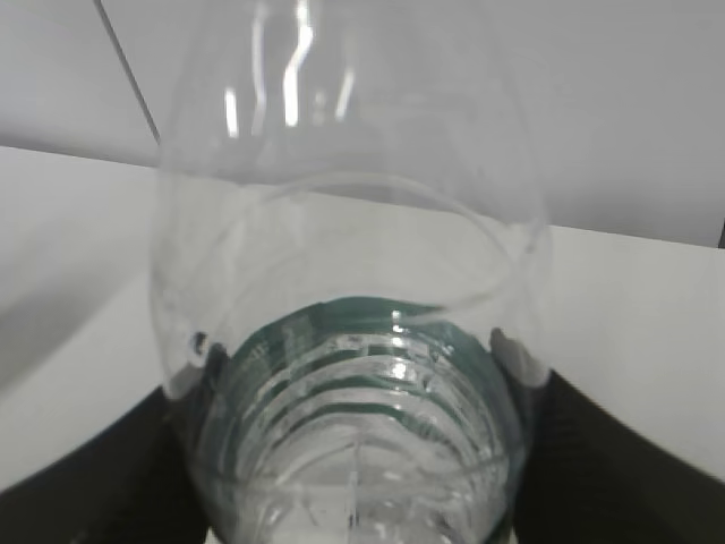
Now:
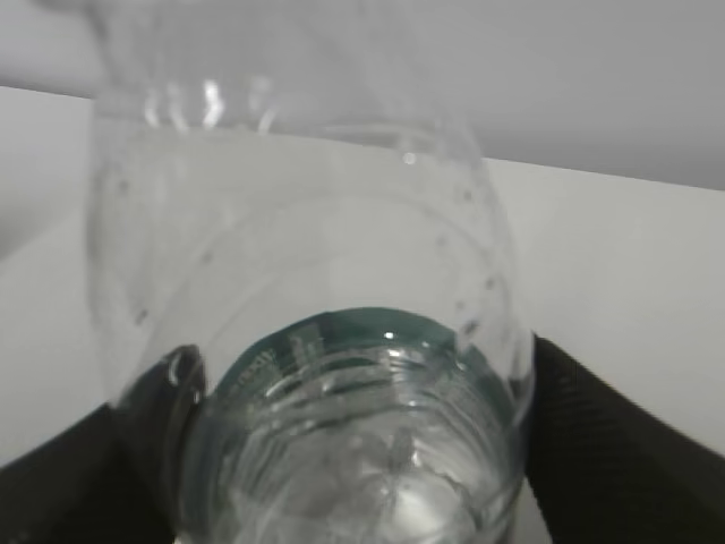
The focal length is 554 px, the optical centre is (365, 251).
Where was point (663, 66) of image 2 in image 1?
[642, 138]
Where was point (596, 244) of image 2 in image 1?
[590, 301]
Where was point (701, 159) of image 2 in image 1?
[682, 213]
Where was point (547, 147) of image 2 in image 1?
[544, 203]
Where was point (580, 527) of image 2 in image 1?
on the gripper
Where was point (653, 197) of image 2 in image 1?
[639, 253]
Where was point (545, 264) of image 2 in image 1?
[545, 322]
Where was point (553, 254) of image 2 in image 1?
[552, 312]
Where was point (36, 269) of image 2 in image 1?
[97, 339]
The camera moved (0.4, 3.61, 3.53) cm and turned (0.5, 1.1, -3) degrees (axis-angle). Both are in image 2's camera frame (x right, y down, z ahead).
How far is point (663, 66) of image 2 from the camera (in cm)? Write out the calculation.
Same point in image 1: (642, 138)
Lens distortion: small
With the camera's turn undone = (642, 138) rotated by (-0.5, -1.1, 3) degrees = (634, 158)
Parallax in y = 158 - 66 = 92 px
Pixels from centre = 158 - 251 = -93 px
Depth = (focal length * move down - pixels from centre * move ahead) / parallax = (554 * 3.61 - (-93) * 3.53) / 92 = (1999.94 - (-328.29)) / 92 = 2328.23 / 92 = 25.3 cm
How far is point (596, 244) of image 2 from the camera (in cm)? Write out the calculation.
Same point in image 1: (590, 301)
Lens distortion: small
With the camera's turn undone = (590, 301) rotated by (-0.5, -1.1, 3) degrees = (575, 317)
Parallax in y = 317 - 244 = 73 px
Pixels from centre = 317 - 251 = 66 px
Depth = (focal length * move down - pixels from centre * move ahead) / parallax = (554 * 3.61 - 66 * 3.53) / 73 = (1999.94 - 232.98) / 73 = 1766.96 / 73 = 24.2 cm
